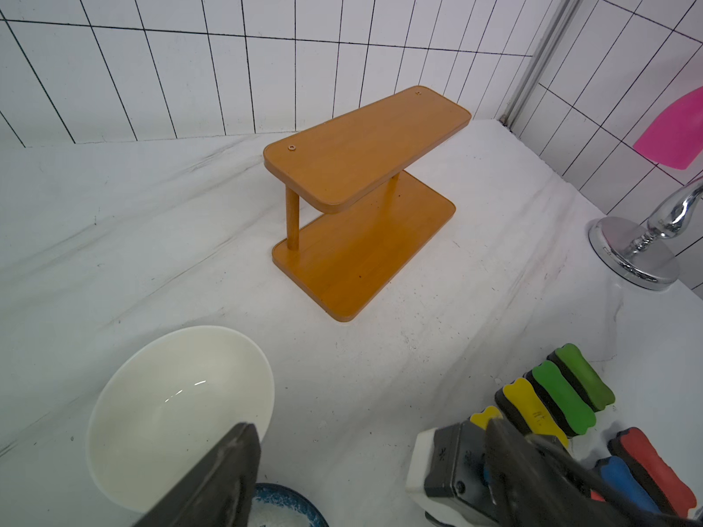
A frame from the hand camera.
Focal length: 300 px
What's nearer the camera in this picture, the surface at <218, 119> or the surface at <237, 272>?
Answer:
The surface at <237, 272>
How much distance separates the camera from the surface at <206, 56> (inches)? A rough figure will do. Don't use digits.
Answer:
Eighteen inches
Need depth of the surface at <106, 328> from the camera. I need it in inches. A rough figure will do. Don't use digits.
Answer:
Twelve inches
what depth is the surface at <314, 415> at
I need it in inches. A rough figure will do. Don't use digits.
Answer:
Eleven inches
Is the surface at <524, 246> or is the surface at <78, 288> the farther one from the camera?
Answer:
The surface at <524, 246>
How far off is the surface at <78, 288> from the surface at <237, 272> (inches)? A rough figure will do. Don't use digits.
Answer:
Six inches
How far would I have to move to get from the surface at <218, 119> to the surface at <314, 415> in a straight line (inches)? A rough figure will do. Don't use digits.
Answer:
Nineteen inches
